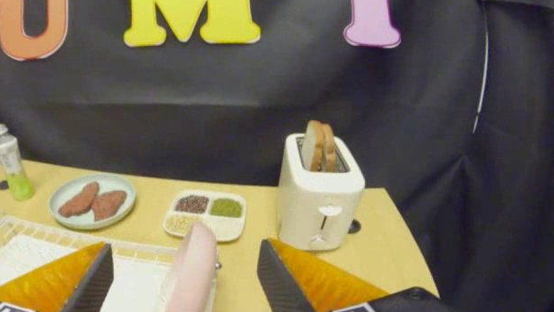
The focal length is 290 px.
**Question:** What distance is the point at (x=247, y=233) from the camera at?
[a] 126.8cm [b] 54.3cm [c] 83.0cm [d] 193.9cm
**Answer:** b

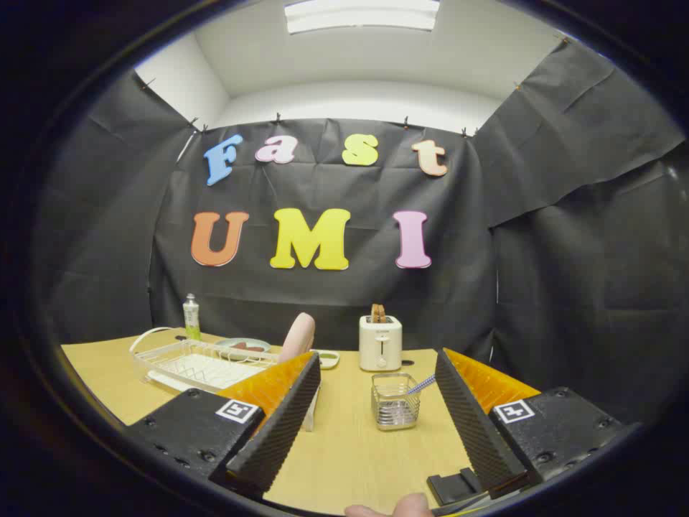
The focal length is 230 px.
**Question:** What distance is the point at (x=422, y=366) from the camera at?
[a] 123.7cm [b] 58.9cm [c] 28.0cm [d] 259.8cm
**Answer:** b

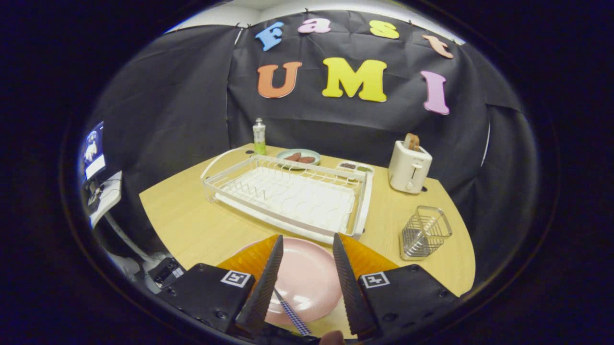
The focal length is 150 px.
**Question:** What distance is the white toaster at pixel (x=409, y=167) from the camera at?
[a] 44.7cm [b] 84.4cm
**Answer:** a

